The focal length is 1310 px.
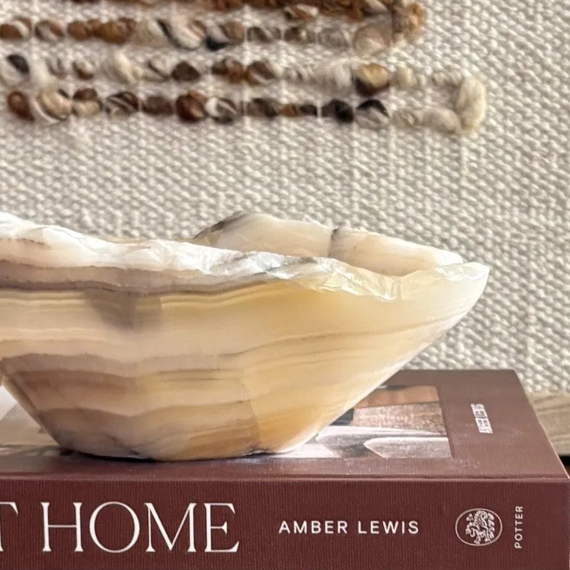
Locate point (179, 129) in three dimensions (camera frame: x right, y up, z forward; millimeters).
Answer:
(-53, 79, 658)

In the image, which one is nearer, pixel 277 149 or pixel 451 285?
pixel 451 285

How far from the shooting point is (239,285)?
0.41m

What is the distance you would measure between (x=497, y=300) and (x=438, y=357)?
4 cm

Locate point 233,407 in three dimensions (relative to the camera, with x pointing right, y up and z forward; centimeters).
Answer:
(-2, -4, 43)

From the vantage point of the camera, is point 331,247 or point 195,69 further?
point 195,69

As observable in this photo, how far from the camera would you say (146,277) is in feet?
1.33

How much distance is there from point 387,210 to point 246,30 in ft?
0.38

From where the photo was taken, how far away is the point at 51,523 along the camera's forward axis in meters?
0.42

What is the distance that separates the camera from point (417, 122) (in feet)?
2.17

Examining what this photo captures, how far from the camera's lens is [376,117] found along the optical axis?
25.9 inches

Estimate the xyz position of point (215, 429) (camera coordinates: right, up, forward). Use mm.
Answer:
(-23, -48, 438)

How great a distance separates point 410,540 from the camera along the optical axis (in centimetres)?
43

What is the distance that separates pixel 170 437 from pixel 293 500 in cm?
5

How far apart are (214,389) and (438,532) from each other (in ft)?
0.28

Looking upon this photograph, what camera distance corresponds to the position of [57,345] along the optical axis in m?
0.42

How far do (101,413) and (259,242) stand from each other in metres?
0.11

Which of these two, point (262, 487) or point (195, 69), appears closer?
point (262, 487)

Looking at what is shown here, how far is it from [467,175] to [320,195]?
0.08 meters

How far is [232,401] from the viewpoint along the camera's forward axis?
1.42ft

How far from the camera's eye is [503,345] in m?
0.69
